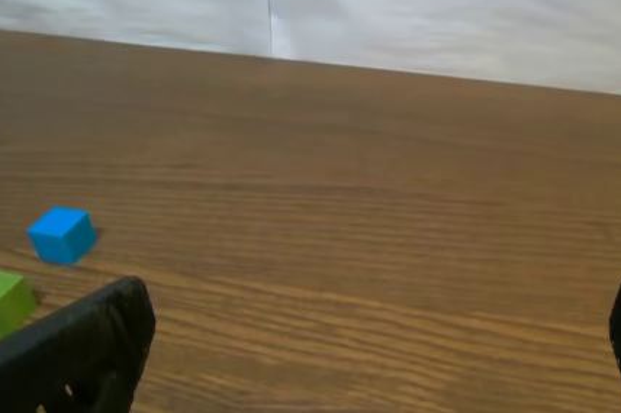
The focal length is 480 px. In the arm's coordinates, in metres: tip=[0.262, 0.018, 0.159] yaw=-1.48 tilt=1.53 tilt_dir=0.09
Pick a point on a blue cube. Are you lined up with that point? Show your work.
Blue cube: pixel (61, 235)
Going straight down, the gripper lands: below the image
Error right in the image ≈ -0.209 m
Error up in the image ≈ 0.169 m
Image right, in the arm's axes = (cos(yaw), sin(yaw)) = (cos(-1.48), sin(-1.48)) = (0.091, -0.996)
Image up, in the arm's axes = (-sin(yaw), cos(yaw)) = (0.996, 0.091)
Move = error right × image right + error up × image up = -0.209 × (0.091, -0.996) + 0.169 × (0.996, 0.091) = (0.149, 0.224) m
New position = tip + move = (0.262, 0.018) + (0.149, 0.224) = (0.411, 0.242) m
Distance to move = √(0.149² + 0.224²) = 0.269 m
Lined up (within 0.02 m)? 0.269 ≥ 0.02, so no
